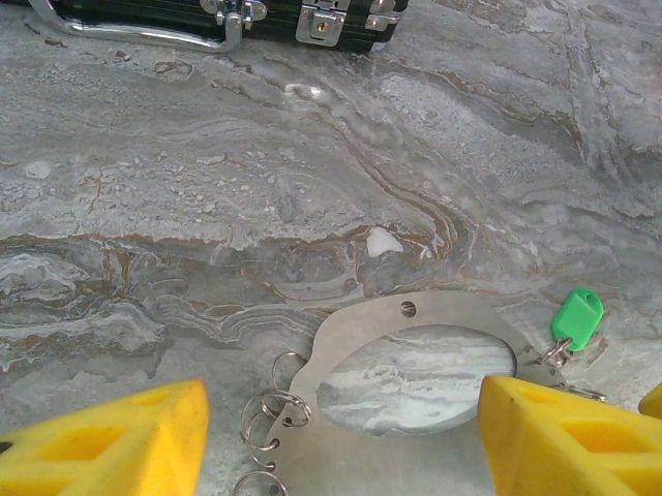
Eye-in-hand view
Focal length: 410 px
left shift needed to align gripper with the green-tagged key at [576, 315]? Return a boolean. False
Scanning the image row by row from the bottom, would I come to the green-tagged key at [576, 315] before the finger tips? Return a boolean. False
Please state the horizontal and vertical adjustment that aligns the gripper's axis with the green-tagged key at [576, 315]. Right by 14.3 cm, down by 7.0 cm
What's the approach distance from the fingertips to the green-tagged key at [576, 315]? 13.6 cm
